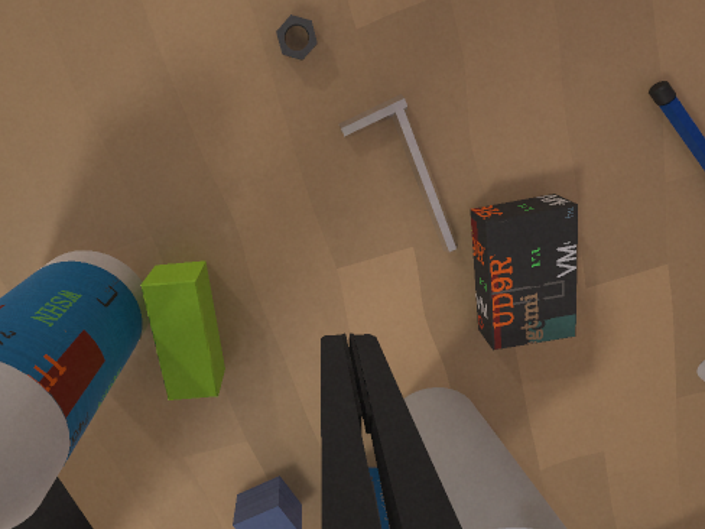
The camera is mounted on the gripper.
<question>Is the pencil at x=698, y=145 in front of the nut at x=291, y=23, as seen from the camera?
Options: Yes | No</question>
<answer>No</answer>
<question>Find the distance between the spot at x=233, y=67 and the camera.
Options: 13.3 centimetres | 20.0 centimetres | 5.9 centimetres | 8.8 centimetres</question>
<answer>20.0 centimetres</answer>
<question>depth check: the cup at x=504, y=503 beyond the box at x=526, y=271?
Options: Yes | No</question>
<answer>No</answer>
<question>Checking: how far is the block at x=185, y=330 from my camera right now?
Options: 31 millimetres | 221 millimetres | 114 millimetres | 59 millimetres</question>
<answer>221 millimetres</answer>
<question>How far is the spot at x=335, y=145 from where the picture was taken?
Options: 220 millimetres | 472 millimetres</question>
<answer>220 millimetres</answer>
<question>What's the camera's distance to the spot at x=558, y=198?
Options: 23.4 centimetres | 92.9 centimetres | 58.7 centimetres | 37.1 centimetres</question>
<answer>23.4 centimetres</answer>
